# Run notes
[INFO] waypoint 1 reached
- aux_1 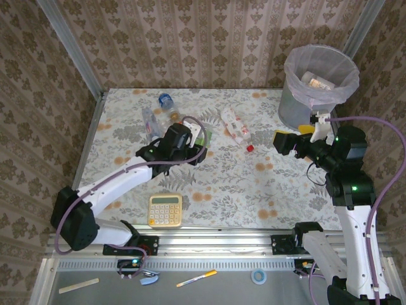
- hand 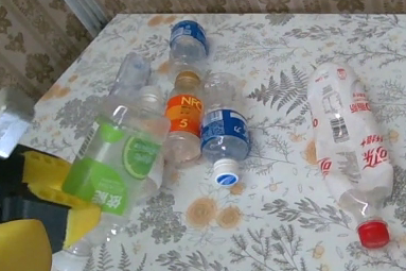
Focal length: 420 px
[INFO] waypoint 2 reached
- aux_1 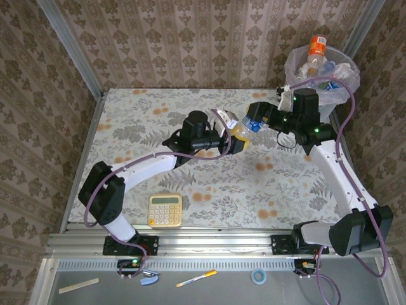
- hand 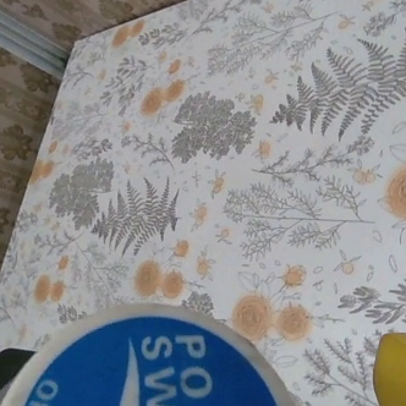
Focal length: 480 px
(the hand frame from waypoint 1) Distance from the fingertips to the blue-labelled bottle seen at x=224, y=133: 17.2 in.
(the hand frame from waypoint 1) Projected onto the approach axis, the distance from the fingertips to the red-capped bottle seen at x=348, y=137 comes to 13.8 in.
